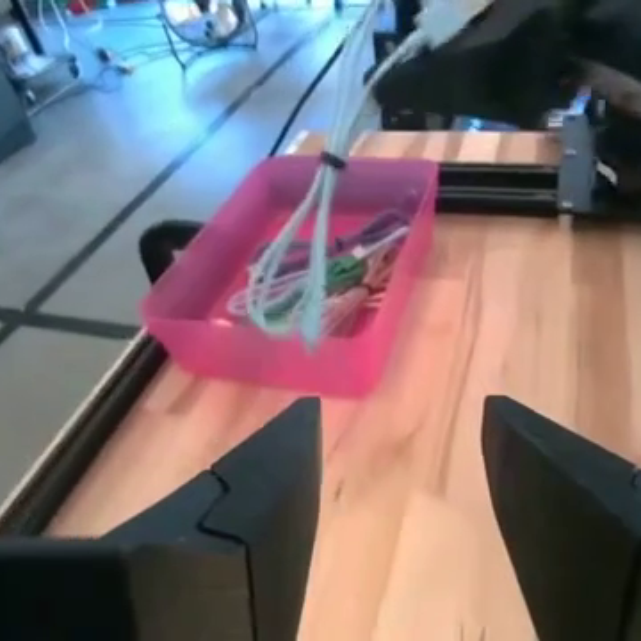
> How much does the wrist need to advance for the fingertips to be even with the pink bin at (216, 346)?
That'd be 298 millimeters.
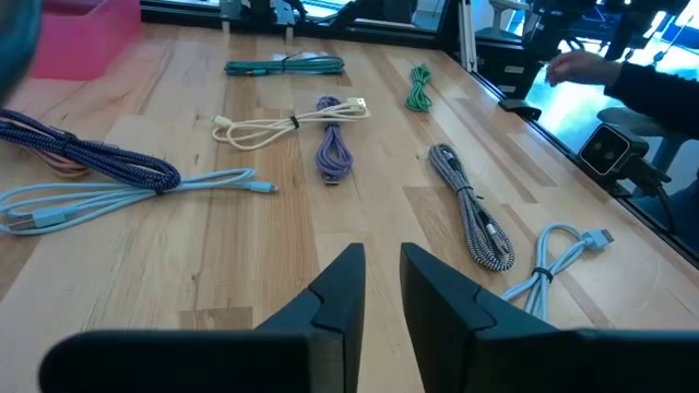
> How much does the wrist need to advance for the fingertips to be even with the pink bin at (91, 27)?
That'd be 322 millimeters.
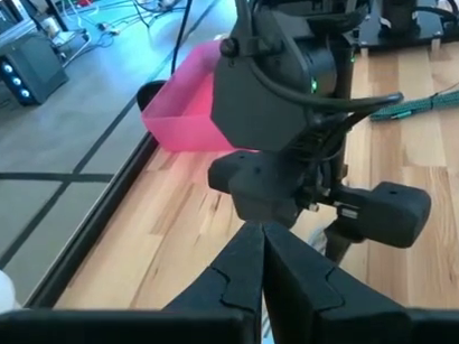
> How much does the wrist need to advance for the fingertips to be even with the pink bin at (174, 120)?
That'd be 414 millimeters.
